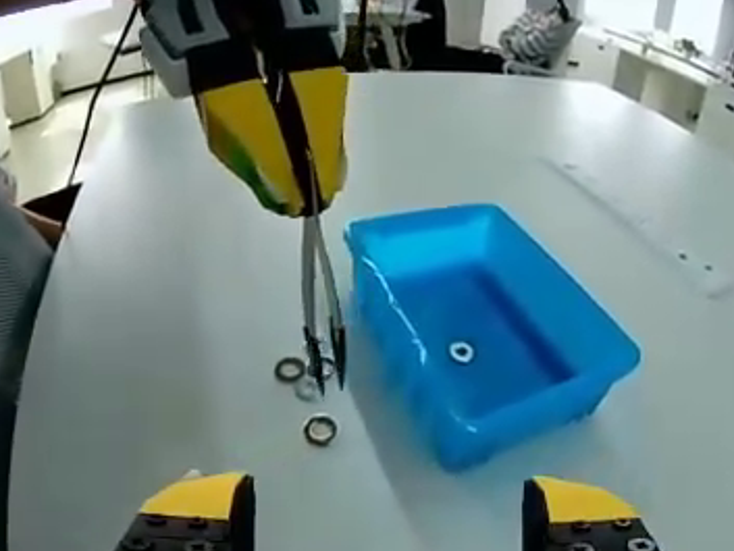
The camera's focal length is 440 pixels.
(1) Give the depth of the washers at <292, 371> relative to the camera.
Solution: It's 25.7 centimeters away.
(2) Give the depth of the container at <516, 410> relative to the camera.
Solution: It's 17.9 centimeters away.
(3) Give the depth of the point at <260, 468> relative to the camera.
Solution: It's 20.6 centimeters away.
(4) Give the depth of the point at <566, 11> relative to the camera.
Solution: It's 196.9 centimeters away.
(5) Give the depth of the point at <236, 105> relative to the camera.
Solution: It's 12.5 centimeters away.
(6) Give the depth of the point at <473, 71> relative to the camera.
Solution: It's 220.9 centimeters away.
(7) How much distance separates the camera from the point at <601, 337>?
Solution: I'd estimate 22.9 centimeters.
